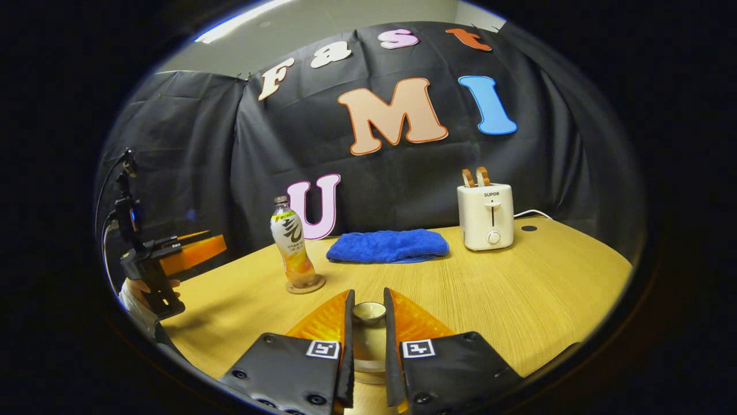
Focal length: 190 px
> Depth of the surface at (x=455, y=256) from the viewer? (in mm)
409
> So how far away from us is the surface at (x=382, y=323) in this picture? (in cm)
11.1
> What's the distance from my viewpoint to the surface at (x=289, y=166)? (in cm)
84.4
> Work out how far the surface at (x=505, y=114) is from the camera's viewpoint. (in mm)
470
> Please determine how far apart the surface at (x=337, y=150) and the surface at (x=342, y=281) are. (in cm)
60.9
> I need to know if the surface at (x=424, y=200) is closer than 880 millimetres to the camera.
yes
